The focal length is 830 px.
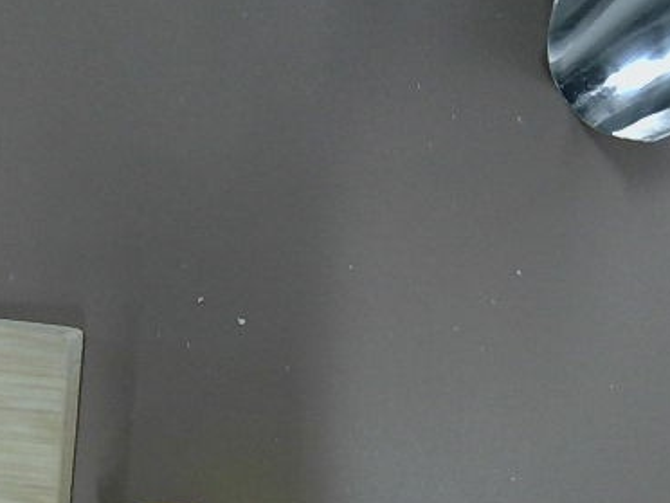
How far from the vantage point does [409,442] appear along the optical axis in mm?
351

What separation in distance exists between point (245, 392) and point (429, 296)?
0.290ft

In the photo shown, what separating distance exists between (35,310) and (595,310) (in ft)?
0.780

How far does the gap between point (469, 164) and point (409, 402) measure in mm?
103

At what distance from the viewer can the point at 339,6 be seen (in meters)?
0.350

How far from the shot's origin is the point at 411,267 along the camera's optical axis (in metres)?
0.349

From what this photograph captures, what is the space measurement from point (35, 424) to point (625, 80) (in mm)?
275

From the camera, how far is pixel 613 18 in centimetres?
31.9

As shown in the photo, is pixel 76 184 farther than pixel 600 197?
Yes

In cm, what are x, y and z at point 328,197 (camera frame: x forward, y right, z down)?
(35.2, -0.2, -2.3)

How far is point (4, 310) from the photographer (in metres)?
0.366

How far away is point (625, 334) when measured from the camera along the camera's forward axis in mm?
341

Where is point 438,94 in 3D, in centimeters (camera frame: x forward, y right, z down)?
(34.6, 4.3, -6.5)

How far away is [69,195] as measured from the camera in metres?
0.363

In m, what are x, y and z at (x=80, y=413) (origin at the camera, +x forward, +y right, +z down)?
(0.364, -0.109, 0.070)

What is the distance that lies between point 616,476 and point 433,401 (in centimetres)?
8.4

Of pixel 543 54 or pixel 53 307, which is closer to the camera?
pixel 543 54

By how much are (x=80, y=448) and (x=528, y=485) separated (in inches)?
7.58

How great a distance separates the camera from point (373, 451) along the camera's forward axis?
13.87 inches

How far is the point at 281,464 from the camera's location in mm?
356
